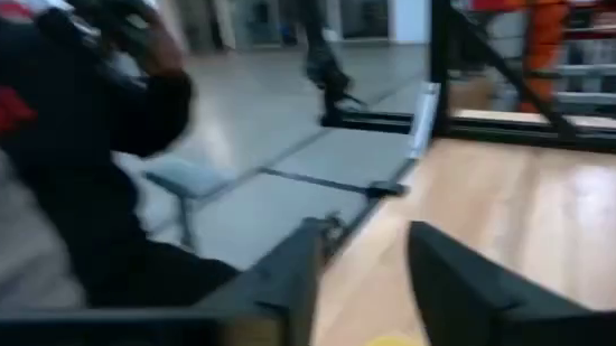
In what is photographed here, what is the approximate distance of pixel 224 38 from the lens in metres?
5.853

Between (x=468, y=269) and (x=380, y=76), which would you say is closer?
(x=468, y=269)

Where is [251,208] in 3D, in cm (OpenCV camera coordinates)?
(-34.2, 21.8, 222.5)

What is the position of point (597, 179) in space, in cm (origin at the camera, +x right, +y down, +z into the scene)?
(40.3, 0.9, 47.6)

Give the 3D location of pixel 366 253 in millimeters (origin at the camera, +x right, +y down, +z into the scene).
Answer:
(68, 93, 412)

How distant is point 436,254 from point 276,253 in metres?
0.036

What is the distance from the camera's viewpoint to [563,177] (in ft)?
1.622

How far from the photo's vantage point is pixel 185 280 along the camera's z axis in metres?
0.661

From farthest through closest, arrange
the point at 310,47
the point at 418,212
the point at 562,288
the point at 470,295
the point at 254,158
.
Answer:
the point at 254,158, the point at 310,47, the point at 418,212, the point at 562,288, the point at 470,295

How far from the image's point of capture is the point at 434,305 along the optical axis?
8.3cm

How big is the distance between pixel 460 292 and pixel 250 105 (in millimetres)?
4443

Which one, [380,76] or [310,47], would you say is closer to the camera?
[310,47]

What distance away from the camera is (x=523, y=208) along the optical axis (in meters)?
0.445

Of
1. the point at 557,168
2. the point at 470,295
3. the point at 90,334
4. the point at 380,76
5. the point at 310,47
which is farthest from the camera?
the point at 380,76

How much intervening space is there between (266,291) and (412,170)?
549mm

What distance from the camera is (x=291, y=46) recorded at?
231.40 inches

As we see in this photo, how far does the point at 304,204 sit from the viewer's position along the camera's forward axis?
2.168 meters

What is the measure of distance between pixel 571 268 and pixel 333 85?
22.11 inches

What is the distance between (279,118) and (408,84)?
141.2 centimetres

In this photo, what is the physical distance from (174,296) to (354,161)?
208.9cm

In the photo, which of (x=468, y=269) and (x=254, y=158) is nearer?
(x=468, y=269)

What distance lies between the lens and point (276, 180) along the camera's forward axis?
2515 millimetres

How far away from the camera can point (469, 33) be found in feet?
1.920
